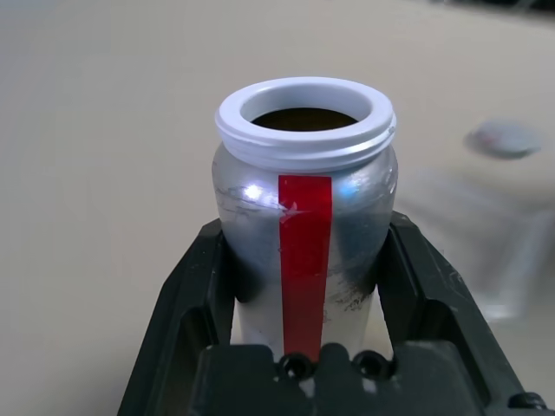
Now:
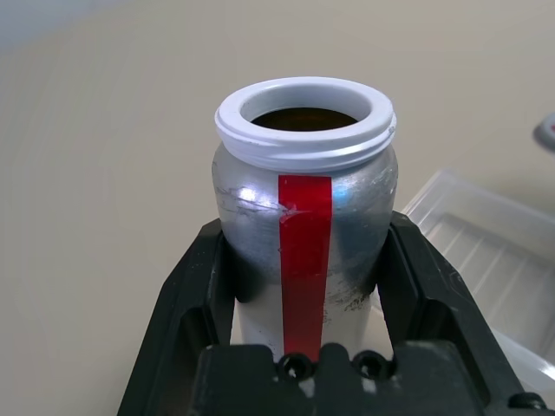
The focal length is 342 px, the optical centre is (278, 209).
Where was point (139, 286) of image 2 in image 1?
[79, 237]
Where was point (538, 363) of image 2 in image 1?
hidden
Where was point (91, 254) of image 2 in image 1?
[25, 204]
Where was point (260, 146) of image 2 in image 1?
moved
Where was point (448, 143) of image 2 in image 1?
[394, 142]
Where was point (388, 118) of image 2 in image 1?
on the gripper
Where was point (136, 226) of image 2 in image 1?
[82, 183]
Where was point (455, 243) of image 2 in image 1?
hidden
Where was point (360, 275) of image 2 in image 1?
on the gripper
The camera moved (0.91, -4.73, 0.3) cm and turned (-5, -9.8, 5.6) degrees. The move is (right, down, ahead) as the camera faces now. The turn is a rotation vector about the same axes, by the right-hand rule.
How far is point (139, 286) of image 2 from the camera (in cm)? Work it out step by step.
In image 1: (79, 237)
Lens distortion: small
Corrected for the turn = (79, 237) rotated by (5, 9.8, -5.6) degrees = (153, 221)
Shift in y = 221 - 286 = -65 px
Pixels from centre = 221 - 209 = 12 px
Depth = (focal length · move down - pixels from centre · move ahead) / shift = (342 · (-4.73) - 12 · 0.3) / (-65) = (-1617.66 - 3.6) / (-65) = -1621.26 / (-65) = 24.9 cm
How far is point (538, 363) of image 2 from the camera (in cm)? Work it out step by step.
In image 1: hidden, so can't triangulate
Estimated depth ≈ 17.1 cm
